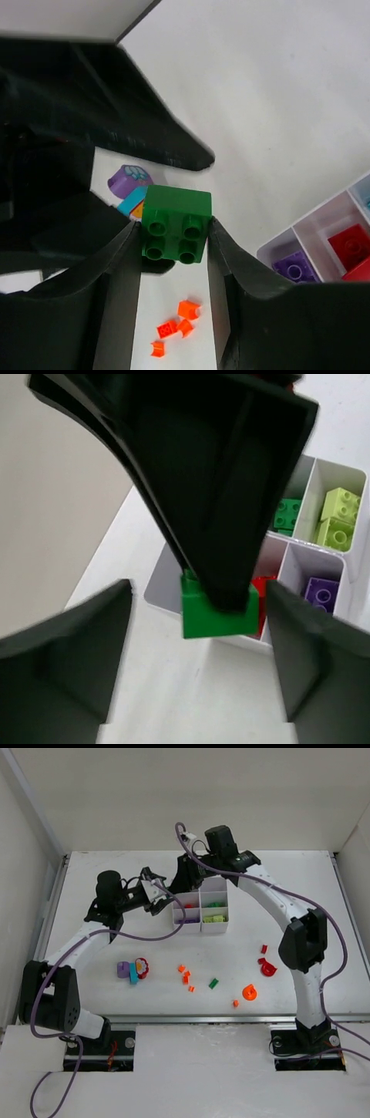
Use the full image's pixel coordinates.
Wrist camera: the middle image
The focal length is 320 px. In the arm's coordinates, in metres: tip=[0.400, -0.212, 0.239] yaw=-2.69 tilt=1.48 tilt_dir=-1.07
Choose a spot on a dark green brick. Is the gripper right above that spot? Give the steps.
Dark green brick: at (217, 614)
Going straight down, the gripper lands at: (195, 586)
Offset right in the picture ≈ 0.013 m
Offset up in the picture ≈ -0.019 m
Picture right, in the arm's axes = (cos(yaw), sin(yaw)) = (cos(-2.69), sin(-2.69)) = (-0.900, -0.436)
Picture up, in the arm's axes = (-sin(yaw), cos(yaw)) = (0.436, -0.900)
Move = offset right × picture right + offset up × picture up = 0.013 × (-0.900, -0.436) + (-0.019) × (0.436, -0.900) = (-0.020, 0.011) m
New position = tip + move = (0.400, -0.212) + (-0.020, 0.011) = (0.380, -0.201) m
Length of the move = √((-0.020)² + 0.011²) = 0.023 m
Lined up (within 0.02 m)? 0.023 ≥ 0.02, so no
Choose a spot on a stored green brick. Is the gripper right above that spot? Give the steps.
Stored green brick: at (287, 513)
Going straight down, the gripper lands at: (195, 586)
Offset right in the picture ≈ 0.020 m
Offset up in the picture ≈ 0.153 m
Picture right, in the arm's axes = (cos(yaw), sin(yaw)) = (cos(-2.69), sin(-2.69)) = (-0.900, -0.436)
Picture up, in the arm's axes = (-sin(yaw), cos(yaw)) = (0.436, -0.900)
Move = offset right × picture right + offset up × picture up = 0.020 × (-0.900, -0.436) + 0.153 × (0.436, -0.900) = (0.049, -0.146) m
New position = tip + move = (0.400, -0.212) + (0.049, -0.146) = (0.449, -0.358) m
Length of the move = √(0.049² + (-0.146)²) = 0.154 m
Lined up (within 0.02 m)? 0.154 ≥ 0.02, so no
